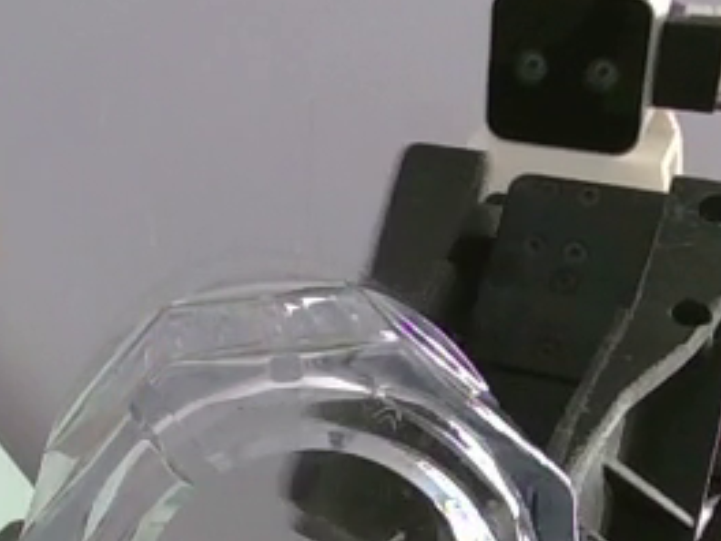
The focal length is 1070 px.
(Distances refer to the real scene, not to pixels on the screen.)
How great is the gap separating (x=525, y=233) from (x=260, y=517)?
15.4 cm

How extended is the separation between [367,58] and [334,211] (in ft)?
0.345

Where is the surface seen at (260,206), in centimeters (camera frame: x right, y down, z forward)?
(-7.0, -4.3, 75.7)

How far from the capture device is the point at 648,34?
26.8 centimetres

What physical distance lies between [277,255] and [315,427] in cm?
65.6

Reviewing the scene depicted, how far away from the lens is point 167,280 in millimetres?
762

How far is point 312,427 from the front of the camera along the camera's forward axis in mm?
116

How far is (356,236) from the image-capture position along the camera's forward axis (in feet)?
2.535

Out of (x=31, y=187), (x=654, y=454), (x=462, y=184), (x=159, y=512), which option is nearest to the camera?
(x=159, y=512)

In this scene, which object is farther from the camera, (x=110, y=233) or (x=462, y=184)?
(x=110, y=233)

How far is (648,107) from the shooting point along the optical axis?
11.01 inches

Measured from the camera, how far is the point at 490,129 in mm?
293

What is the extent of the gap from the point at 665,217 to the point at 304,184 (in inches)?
20.73

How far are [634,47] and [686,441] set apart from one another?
9.9 cm

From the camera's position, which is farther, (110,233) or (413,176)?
(110,233)

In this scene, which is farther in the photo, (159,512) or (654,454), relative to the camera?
(654,454)

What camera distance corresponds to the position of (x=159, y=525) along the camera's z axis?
0.116m

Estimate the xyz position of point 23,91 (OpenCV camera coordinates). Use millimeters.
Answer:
(-223, -116, 717)

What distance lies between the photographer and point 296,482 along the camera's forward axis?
11.7cm

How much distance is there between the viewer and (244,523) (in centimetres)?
11.7

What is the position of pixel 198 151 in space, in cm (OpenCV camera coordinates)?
(-11.1, -7.9, 74.2)

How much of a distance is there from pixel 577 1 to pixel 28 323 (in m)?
0.574

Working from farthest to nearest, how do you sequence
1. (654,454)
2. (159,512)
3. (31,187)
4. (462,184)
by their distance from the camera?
(31,187) → (462,184) → (654,454) → (159,512)
